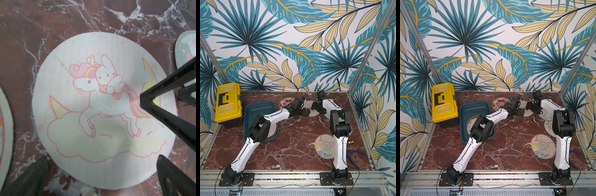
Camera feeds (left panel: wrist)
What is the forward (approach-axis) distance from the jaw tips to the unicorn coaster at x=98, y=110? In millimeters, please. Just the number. 43
